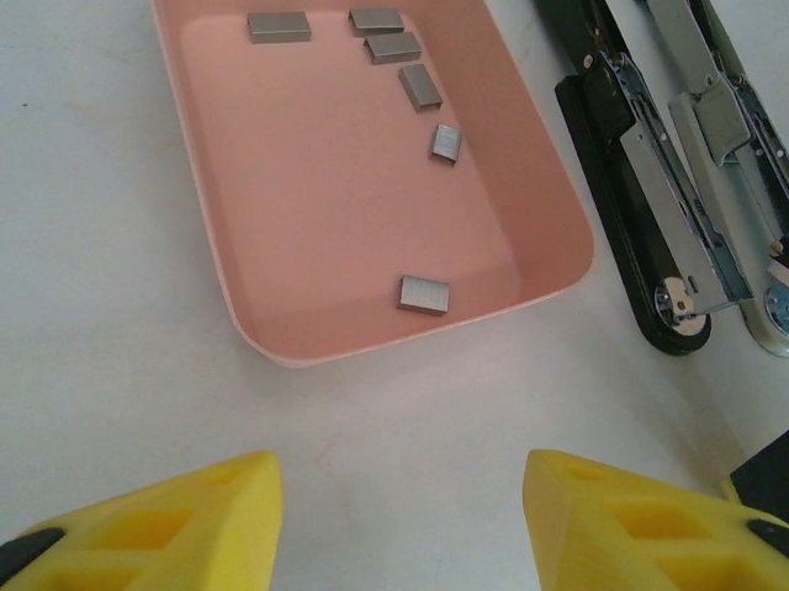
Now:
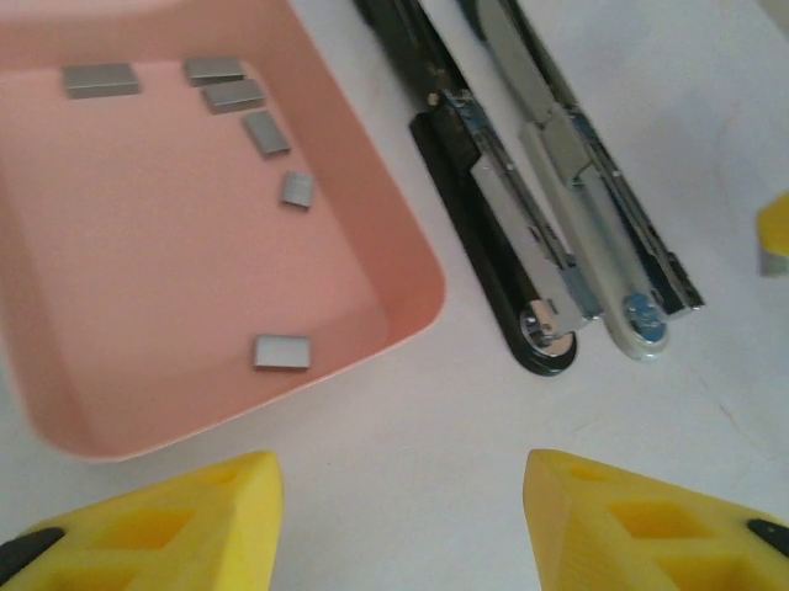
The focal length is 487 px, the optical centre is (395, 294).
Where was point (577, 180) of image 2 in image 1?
[730, 158]
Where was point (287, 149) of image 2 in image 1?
[439, 103]
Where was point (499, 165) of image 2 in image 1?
[652, 135]
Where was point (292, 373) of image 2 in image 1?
[431, 315]
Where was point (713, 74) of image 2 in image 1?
out of view
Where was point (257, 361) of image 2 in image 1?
[401, 299]
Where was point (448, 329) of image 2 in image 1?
[577, 294]
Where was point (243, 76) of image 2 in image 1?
[403, 29]
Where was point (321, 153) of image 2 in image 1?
[473, 109]
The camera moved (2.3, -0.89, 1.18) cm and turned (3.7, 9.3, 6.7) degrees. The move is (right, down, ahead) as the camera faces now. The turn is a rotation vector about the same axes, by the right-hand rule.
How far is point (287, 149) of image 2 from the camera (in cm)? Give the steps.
Same point in image 1: (439, 103)
Lens distortion: small
Corrected for the turn = (439, 103) rotated by (-3.7, -9.3, -6.7) degrees = (339, 139)
Disparity in x = 339 - 287 = 52 px
Pixels from centre = 339 - 395 = -56 px
Depth = (focal length × move right - pixels from centre × move ahead) / disparity = (487 × 2.3 - (-56) × 1.18) / 52 = (1120.1 - (-66.08)) / 52 = 1186.18 / 52 = 22.8 cm
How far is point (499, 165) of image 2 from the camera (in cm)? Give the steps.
Same point in image 1: (652, 135)
Lens distortion: small
Corrected for the turn = (652, 135) rotated by (-3.7, -9.3, -6.7) degrees = (538, 156)
Disparity in x = 538 - 499 = 39 px
Pixels from centre = 538 - 395 = 143 px
Depth = (focal length × move right - pixels from centre × move ahead) / disparity = (487 × 2.3 - 143 × 1.18) / 39 = (1120.1 - 168.74) / 39 = 951.36 / 39 = 24.4 cm
